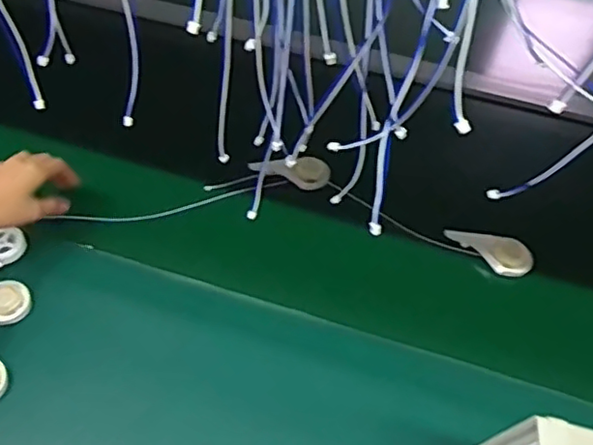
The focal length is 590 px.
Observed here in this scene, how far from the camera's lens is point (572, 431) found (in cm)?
39.4

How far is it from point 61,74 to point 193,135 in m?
0.231

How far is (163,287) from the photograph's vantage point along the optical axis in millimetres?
608

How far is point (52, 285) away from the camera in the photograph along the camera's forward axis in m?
0.592

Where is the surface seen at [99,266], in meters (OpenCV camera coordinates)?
(-0.206, 0.046, 0.606)

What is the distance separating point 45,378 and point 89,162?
256 millimetres

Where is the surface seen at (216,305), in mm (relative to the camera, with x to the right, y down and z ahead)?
(-83, 85, 604)

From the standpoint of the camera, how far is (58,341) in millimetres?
578

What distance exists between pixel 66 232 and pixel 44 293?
8.9 cm

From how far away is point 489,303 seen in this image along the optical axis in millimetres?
706

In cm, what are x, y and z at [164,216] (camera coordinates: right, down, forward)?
(-15.4, -0.7, 67.9)

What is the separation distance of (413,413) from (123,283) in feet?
1.033

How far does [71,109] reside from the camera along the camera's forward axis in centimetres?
94.5

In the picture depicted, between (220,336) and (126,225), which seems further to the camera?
(126,225)

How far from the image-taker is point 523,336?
0.727m

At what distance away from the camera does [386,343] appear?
22.98 inches

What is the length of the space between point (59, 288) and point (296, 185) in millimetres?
290

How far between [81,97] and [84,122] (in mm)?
42

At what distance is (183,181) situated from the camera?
27.56 inches

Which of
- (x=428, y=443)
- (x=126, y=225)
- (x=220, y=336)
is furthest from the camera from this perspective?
(x=126, y=225)

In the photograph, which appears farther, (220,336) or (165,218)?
(165,218)

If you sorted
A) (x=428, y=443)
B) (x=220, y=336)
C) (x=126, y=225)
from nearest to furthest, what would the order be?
(x=428, y=443)
(x=220, y=336)
(x=126, y=225)
